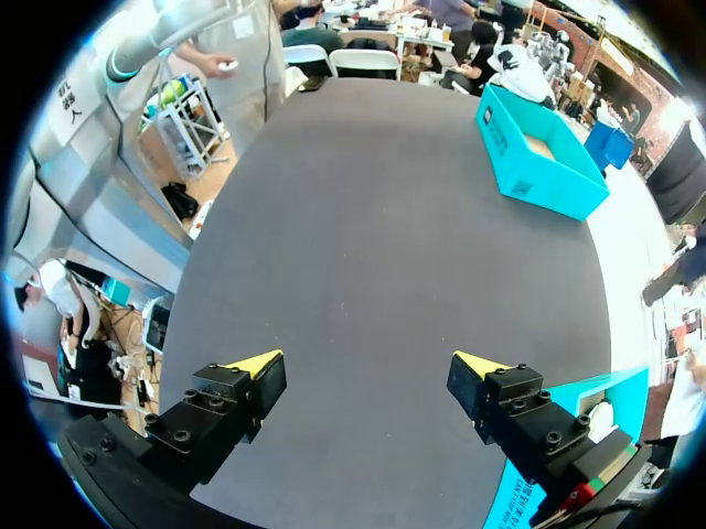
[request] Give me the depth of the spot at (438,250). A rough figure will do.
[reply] 39 cm
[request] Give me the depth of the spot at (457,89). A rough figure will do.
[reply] 142 cm
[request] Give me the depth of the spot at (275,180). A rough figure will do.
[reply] 45 cm
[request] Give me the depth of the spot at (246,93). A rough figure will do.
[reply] 61 cm
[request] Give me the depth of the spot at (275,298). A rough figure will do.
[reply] 35 cm
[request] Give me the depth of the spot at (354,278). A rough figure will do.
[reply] 36 cm
